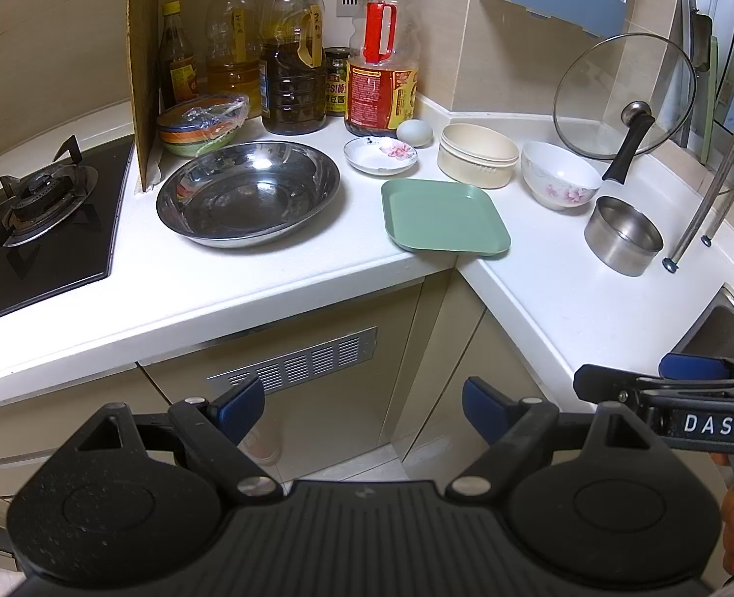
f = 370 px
**Can you tell how far the spot at column 232, row 298 is from the camera, in centimeters? Number only.**
31.8

**The spot at column 435, row 417 is further than the spot at column 539, row 261 by how much, in centimeters? Number only.**
27.1

**Compute the norm of the vector from the spot at column 389, row 426 to the spot at column 232, row 298. Answer in centimeters. Number only.**
64.0

